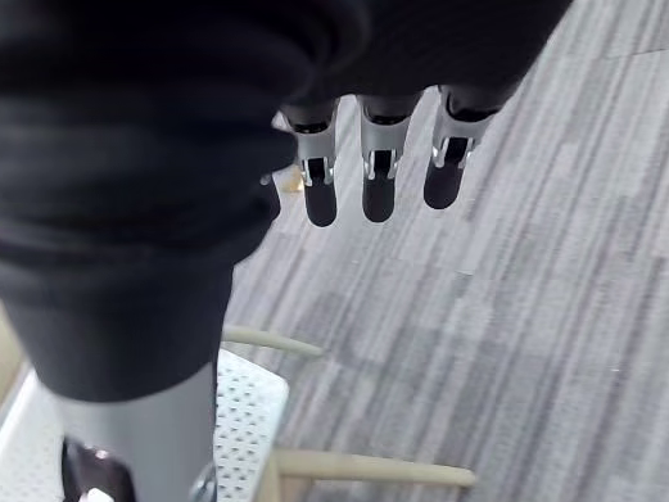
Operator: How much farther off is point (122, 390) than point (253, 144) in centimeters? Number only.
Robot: 2.1
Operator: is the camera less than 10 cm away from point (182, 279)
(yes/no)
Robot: yes
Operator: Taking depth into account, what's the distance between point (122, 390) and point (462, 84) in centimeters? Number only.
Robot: 10.2
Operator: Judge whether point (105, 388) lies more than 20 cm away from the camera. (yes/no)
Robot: no
